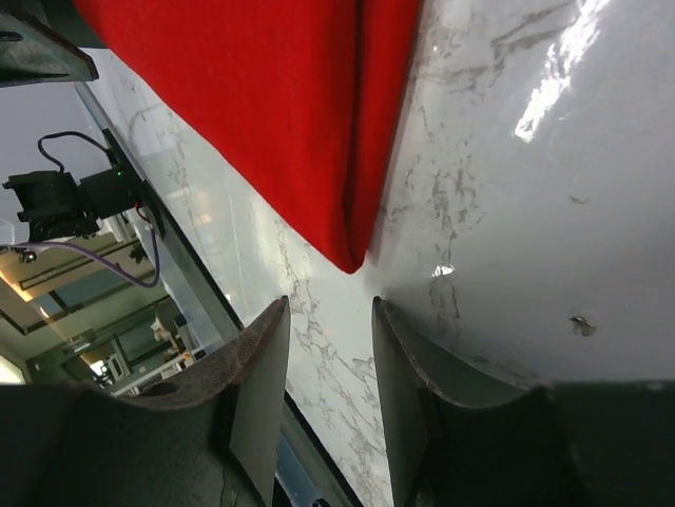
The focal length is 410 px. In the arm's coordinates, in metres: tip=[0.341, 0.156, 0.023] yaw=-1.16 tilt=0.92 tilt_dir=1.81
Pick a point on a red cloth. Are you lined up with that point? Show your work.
Red cloth: at (291, 85)
Where the gripper would land if lowered straight down: (364, 291)
Error right in the picture ≈ -0.013 m
Error up in the picture ≈ 0.077 m
Picture right, in the arm's axes = (cos(yaw), sin(yaw)) = (cos(-1.16), sin(-1.16)) = (0.399, -0.917)
Picture up, in the arm's axes = (-sin(yaw), cos(yaw)) = (0.917, 0.399)
Move = error right × picture right + error up × picture up = -0.013 × (0.399, -0.917) + 0.077 × (0.917, 0.399) = (0.065, 0.043) m
Goal = tip + move = (0.341, 0.156) + (0.065, 0.043) = (0.406, 0.199) m
Distance to move = √(0.065² + 0.043²) = 0.078 m
Lined up (within 0.02 m)? 0.078 ≥ 0.02, so no
